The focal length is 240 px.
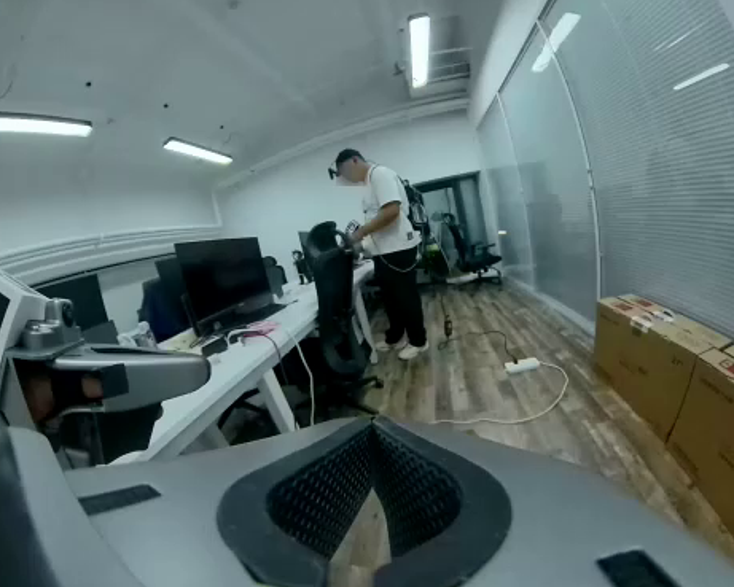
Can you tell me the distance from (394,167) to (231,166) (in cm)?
299.5

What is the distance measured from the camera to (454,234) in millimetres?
2934

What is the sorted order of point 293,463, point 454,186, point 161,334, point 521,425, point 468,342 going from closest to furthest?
point 293,463, point 521,425, point 161,334, point 468,342, point 454,186

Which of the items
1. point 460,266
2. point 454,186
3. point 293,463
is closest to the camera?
point 293,463

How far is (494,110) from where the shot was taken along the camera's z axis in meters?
2.177

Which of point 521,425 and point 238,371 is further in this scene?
point 521,425

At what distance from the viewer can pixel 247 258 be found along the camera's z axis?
1.309m

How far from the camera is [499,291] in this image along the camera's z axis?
2.792 m

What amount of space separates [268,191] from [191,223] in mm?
1431

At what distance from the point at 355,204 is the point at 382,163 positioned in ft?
2.560

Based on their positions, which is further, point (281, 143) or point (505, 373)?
point (281, 143)

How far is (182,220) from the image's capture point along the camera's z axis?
3400 millimetres

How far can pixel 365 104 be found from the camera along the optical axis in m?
3.238

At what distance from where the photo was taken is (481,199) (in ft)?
11.692

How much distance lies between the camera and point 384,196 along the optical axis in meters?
1.545

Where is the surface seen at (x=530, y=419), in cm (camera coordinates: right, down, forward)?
(81.3, 62.7, 96.3)

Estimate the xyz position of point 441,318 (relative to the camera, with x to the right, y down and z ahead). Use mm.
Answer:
(788, 269, 2456)

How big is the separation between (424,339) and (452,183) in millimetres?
2922

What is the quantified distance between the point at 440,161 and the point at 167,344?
3901 mm

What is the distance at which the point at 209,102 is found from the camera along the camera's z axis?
2387mm

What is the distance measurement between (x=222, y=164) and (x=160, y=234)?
1.837 metres

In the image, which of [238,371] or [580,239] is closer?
[238,371]

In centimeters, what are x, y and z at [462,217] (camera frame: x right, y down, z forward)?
(157.2, -128.1, 373.1)
